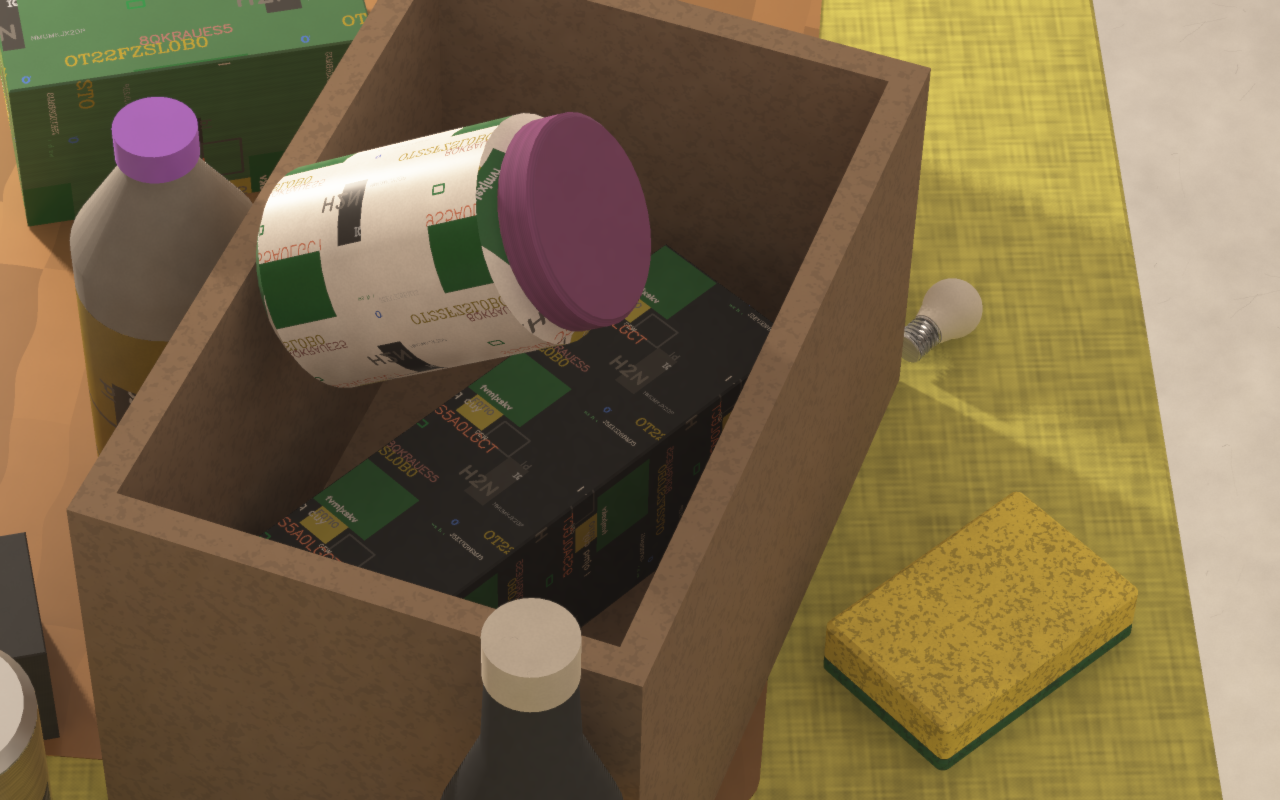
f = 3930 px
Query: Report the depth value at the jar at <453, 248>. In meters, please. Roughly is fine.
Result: 1.3
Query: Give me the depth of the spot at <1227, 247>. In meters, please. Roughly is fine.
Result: 2.6
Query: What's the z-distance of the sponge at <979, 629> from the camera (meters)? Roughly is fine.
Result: 1.4
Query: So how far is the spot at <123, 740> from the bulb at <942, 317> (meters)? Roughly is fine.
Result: 0.4
